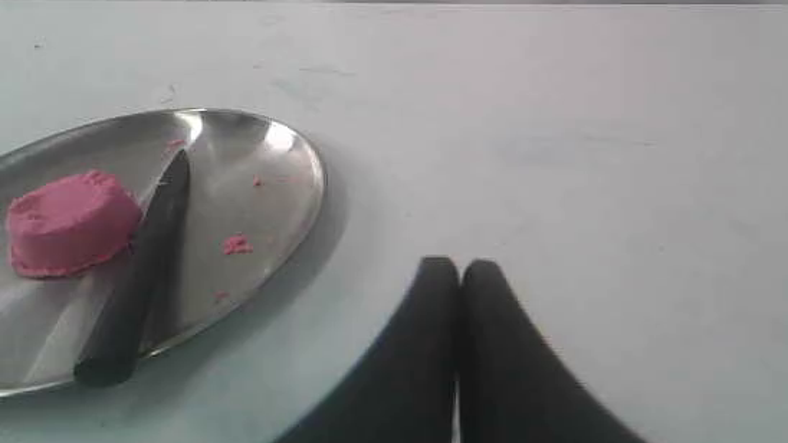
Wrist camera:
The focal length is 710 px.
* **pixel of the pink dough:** x=72, y=222
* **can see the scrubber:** No.
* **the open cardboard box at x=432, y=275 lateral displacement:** No open cardboard box visible.
